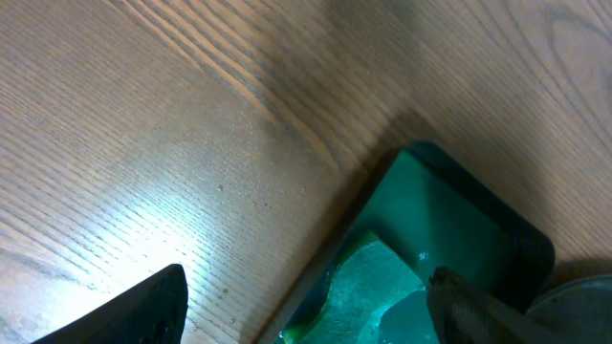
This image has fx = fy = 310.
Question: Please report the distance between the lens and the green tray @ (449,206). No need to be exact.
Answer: Around 296 millimetres.

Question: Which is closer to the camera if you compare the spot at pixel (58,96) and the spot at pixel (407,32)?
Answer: The spot at pixel (58,96) is closest.

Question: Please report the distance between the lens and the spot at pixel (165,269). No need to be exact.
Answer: 86 millimetres or so.

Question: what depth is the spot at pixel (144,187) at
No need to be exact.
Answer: It's 241 millimetres away.

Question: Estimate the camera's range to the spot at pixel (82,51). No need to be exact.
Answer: The camera is 227 millimetres from the spot at pixel (82,51).

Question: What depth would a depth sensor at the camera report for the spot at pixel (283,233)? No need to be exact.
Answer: The depth is 266 millimetres.

